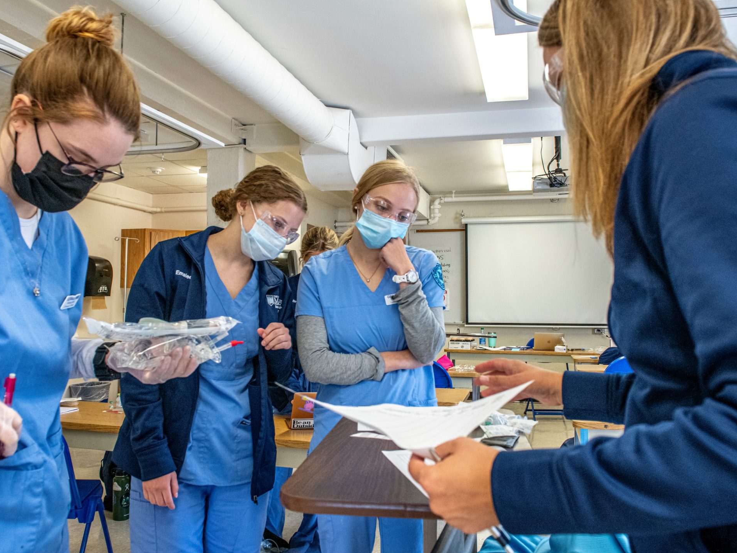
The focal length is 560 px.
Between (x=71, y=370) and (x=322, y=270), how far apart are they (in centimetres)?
93

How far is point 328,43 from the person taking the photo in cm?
400

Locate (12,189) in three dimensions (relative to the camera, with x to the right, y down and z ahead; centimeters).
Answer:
(-68, -17, 105)

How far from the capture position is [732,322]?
0.52 m

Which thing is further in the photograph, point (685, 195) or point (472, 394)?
point (472, 394)

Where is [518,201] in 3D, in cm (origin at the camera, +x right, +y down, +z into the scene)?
(247, -124, 940)

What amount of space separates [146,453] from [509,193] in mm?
8533

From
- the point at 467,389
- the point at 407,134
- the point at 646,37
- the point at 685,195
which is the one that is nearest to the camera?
the point at 685,195

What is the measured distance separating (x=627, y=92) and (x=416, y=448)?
0.49 meters

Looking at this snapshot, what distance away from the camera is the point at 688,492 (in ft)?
1.76

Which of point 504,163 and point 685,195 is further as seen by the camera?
point 504,163

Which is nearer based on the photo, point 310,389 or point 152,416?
point 152,416

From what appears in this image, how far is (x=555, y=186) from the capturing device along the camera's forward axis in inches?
247

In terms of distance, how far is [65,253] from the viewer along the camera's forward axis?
120 cm

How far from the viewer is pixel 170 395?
1659 millimetres

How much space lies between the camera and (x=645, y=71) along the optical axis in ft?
2.21

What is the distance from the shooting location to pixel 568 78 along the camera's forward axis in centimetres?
78

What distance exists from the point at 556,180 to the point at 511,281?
3006 millimetres

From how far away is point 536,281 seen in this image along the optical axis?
29.4ft

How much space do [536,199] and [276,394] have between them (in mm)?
7937

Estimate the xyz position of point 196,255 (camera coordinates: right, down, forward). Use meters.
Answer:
(-0.55, -0.07, 1.78)

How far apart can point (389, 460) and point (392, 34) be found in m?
3.54

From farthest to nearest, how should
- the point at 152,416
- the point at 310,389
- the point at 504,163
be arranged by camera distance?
the point at 504,163, the point at 310,389, the point at 152,416
